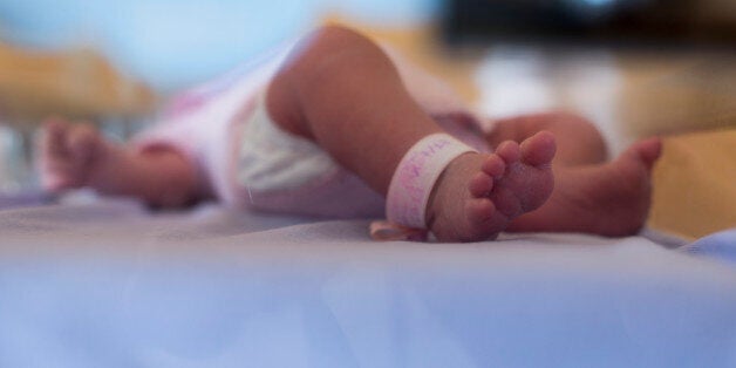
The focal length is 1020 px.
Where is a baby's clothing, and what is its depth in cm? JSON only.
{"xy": [280, 154], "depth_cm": 47.7}
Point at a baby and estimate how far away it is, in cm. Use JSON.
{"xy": [362, 152], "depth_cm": 41.0}
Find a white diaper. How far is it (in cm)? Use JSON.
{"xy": [297, 174], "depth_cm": 47.1}
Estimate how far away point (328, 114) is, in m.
0.42
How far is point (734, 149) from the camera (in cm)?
41.6
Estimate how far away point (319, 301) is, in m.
0.32
